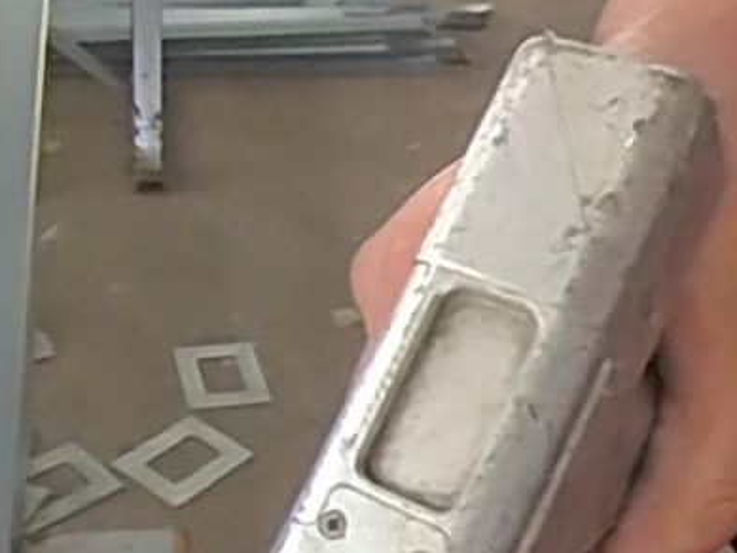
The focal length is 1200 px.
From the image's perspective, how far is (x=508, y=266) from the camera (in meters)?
0.185

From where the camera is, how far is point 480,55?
2.481m

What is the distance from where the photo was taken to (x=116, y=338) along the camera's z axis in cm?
170.3

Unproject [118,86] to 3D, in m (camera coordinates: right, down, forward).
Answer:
(-0.501, -0.382, 2.395)

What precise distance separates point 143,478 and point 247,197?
71.1 centimetres

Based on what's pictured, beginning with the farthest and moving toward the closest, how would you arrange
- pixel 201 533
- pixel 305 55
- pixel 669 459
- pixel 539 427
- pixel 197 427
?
pixel 305 55 > pixel 197 427 > pixel 201 533 > pixel 669 459 > pixel 539 427

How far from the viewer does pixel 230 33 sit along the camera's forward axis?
2.387 m

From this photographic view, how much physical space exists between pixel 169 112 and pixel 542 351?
2002 millimetres

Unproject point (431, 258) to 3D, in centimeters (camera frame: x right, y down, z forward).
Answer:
(1.0, -0.3, 19.2)

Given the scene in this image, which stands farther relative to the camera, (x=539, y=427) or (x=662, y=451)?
(x=662, y=451)

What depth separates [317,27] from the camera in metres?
2.474

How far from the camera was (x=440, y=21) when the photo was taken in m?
2.536

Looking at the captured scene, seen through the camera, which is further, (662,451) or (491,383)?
(662,451)

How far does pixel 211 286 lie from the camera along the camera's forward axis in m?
1.835

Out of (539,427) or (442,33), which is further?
(442,33)

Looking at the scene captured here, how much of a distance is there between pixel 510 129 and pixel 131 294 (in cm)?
166.4

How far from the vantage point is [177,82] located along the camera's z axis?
2.189 m

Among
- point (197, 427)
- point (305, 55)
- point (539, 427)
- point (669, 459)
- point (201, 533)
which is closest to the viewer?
point (539, 427)

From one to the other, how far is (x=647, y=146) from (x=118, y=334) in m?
1.577

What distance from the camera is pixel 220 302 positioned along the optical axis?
1.801 metres

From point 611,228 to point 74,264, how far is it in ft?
5.692

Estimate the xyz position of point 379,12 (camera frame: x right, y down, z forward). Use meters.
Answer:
(0.023, -0.560, 2.565)
